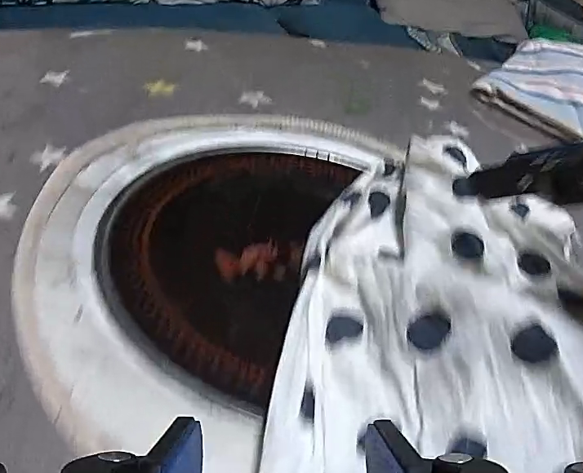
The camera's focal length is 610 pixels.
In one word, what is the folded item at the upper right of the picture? Cloth
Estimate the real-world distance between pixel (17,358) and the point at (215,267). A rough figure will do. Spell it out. Four inches.
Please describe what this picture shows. A white fabric with dark polka dots partly covers a round, pale-rimmed object with a dark centre, which rests on a grey surface patterned with stars.
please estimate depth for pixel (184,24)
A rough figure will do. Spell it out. Sixty-two inches.
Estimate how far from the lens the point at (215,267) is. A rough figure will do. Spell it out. Twelve inches.
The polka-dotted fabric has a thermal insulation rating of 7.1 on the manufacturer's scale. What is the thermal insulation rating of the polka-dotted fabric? 7.1 on the manufacturer's scale
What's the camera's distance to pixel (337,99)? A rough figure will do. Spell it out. Twenty inches.
